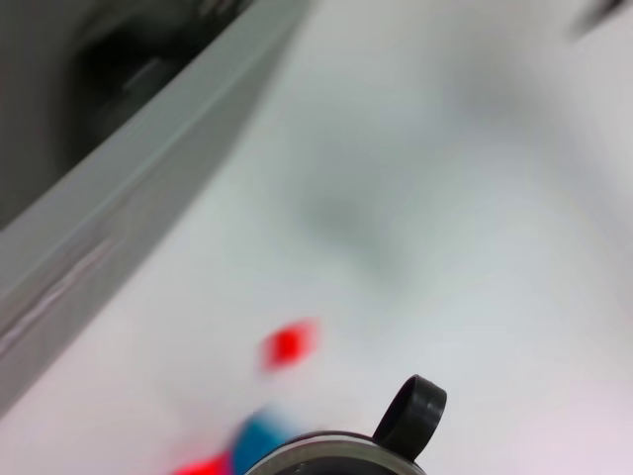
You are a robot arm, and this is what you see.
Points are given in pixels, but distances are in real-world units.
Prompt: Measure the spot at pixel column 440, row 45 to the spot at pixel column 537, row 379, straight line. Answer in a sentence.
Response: Taking depth into account, the spot at pixel column 440, row 45 and the spot at pixel column 537, row 379 are 0.233 m apart.

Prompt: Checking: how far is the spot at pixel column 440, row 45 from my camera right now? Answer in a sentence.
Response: As far as I can tell, the spot at pixel column 440, row 45 is 0.425 m from the camera.

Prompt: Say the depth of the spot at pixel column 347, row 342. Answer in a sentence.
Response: The distance from the camera to the spot at pixel column 347, row 342 comes out to 0.320 m.

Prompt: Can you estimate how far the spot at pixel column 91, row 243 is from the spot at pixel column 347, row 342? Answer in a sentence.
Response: From the spot at pixel column 347, row 342 to the spot at pixel column 91, row 243 it is 0.175 m.

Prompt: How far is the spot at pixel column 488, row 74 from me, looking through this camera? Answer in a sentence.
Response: Looking through the camera, the spot at pixel column 488, row 74 is about 0.432 m away.

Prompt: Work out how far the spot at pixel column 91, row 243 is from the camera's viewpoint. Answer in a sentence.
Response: Looking through the camera, the spot at pixel column 91, row 243 is about 0.175 m away.

